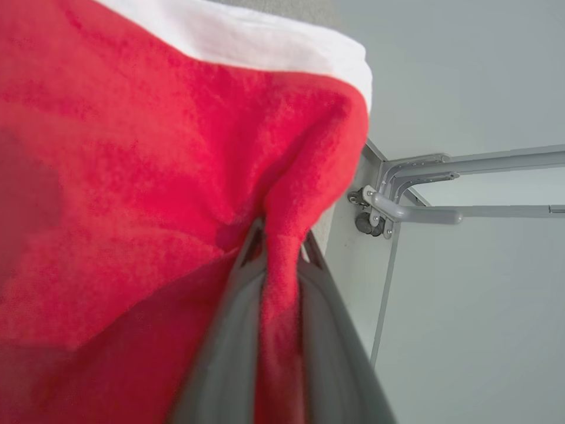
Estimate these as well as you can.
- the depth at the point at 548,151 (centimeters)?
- Approximately 58.7 centimeters.
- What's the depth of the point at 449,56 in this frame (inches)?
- Roughly 19.5 inches from the viewpoint.
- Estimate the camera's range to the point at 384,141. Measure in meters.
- Roughly 0.731 meters.
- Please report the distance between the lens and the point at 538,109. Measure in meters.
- I'd say 0.518 meters.
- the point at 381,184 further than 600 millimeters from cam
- yes
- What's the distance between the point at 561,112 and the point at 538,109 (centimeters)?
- Estimated: 3.9 centimeters.
